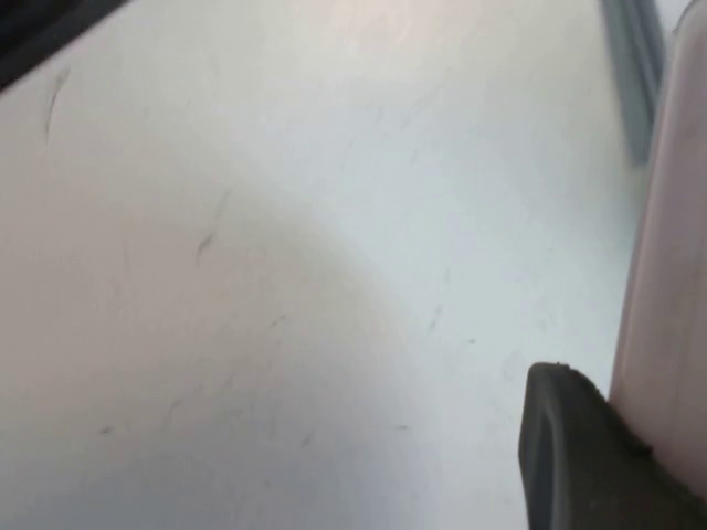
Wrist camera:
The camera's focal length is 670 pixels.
spatial distance the surface at (567, 399) to the surface at (546, 403): 0.3 centimetres
spatial distance the surface at (624, 496) to the surface at (625, 488): 0.2 centimetres
spatial distance the surface at (568, 388) to the surface at (2, 389): 18.5 centimetres
